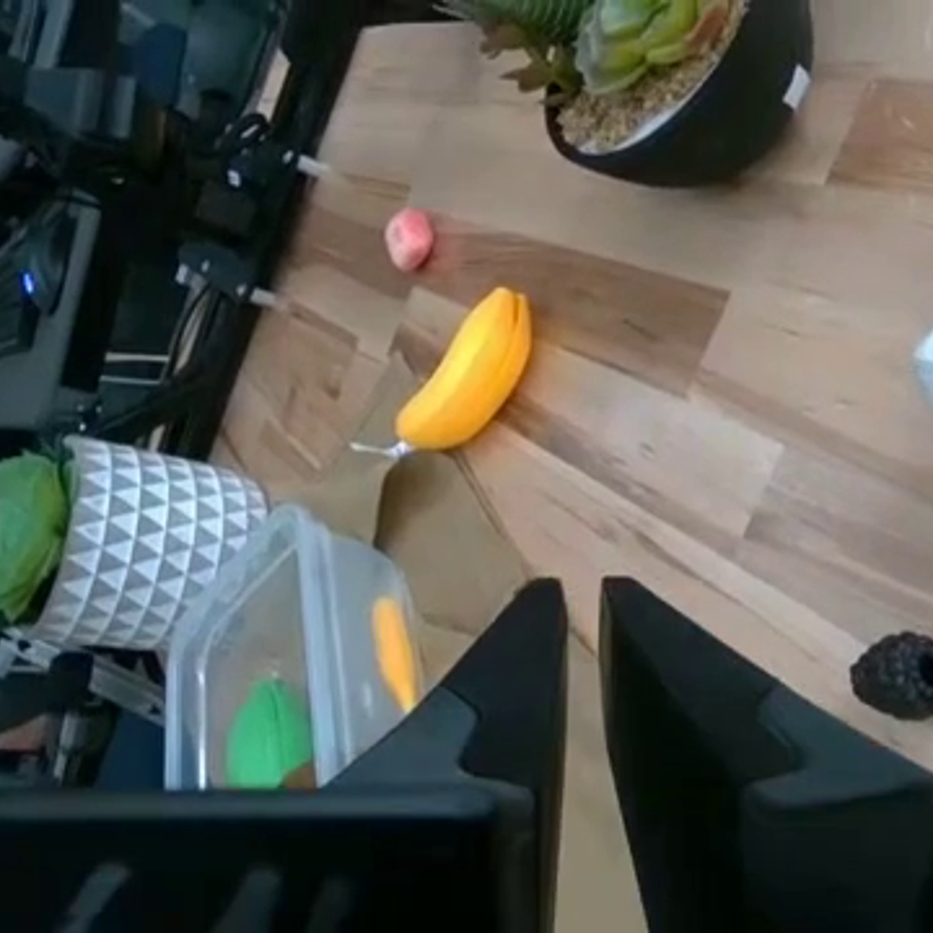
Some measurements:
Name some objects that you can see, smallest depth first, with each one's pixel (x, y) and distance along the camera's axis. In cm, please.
- black plant pot: [747, 102], 27.6 cm
- yellow toy banana: [488, 353], 38.4 cm
- orange toy vegetable: [395, 651], 39.8 cm
- brown paper: [423, 511], 42.5 cm
- green toy vegetable: [268, 739], 42.8 cm
- clear plastic container: [294, 607], 45.7 cm
- pink toy fruit: [410, 234], 47.7 cm
- white geometric plant pot: [149, 532], 50.9 cm

